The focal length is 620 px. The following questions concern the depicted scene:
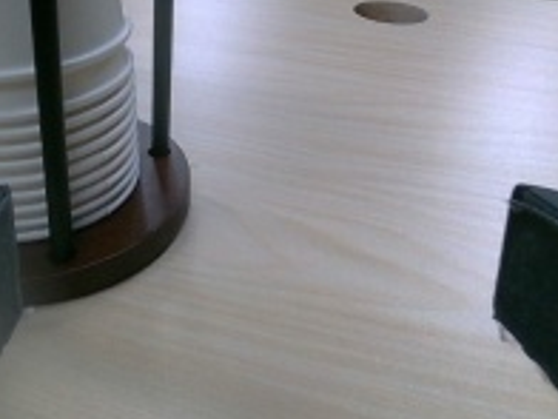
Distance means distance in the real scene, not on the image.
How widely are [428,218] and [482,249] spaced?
2.1 centimetres

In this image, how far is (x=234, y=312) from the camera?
183 mm

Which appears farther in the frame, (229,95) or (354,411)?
(229,95)

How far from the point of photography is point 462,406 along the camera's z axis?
16.5 centimetres

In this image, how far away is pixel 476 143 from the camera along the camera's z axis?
0.279 metres

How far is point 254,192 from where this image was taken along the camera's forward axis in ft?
0.770

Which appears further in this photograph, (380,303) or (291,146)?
(291,146)

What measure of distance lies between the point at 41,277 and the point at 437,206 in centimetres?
14.4

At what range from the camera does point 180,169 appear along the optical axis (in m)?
0.223

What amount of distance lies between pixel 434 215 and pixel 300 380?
0.094 meters

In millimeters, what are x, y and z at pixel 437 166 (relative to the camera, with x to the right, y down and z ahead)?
(63, -18, 261)

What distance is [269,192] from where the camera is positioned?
235 mm

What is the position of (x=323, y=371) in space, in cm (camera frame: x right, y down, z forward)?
(1.1, 4.3, 16.9)

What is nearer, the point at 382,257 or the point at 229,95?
the point at 382,257

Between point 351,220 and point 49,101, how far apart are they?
117 millimetres

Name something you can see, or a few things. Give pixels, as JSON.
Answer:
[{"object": "black wire holder", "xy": [44, 52]}]

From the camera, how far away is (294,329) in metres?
0.180

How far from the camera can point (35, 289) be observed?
17.3cm
